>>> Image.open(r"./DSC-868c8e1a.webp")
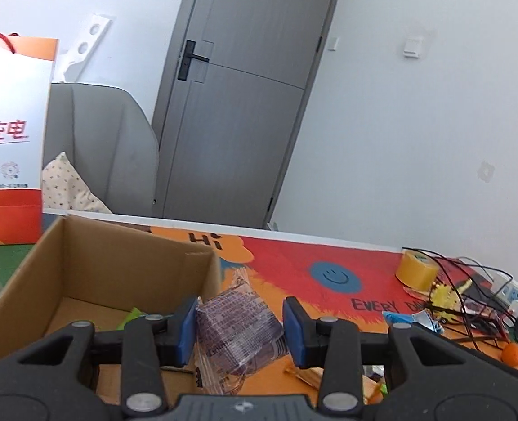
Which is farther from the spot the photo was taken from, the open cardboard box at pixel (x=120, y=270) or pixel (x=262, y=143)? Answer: pixel (x=262, y=143)
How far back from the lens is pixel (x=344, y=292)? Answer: roughly 49.4 cm
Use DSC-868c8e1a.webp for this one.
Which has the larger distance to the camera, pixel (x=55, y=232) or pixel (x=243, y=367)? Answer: pixel (x=55, y=232)
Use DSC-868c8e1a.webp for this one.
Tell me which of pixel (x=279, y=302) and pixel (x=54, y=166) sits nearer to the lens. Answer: pixel (x=279, y=302)
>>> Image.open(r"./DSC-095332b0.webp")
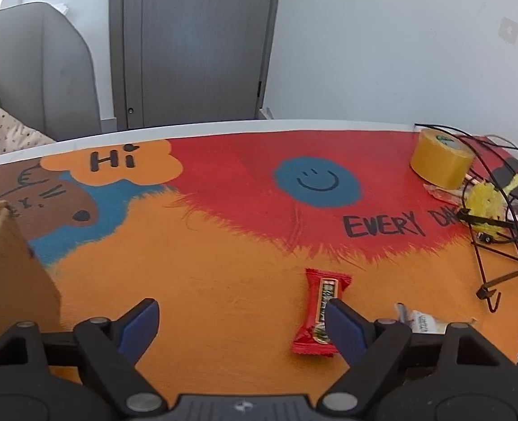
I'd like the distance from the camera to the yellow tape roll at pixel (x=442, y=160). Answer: roughly 36.2 cm
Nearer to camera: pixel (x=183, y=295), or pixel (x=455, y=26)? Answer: pixel (x=183, y=295)
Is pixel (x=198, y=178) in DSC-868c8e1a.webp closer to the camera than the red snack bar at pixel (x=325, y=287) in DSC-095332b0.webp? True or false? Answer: false
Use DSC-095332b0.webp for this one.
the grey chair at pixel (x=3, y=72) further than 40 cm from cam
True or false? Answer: true
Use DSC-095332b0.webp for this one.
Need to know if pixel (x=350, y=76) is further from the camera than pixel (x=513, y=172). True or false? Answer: true
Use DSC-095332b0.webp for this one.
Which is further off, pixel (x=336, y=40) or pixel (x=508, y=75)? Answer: pixel (x=336, y=40)
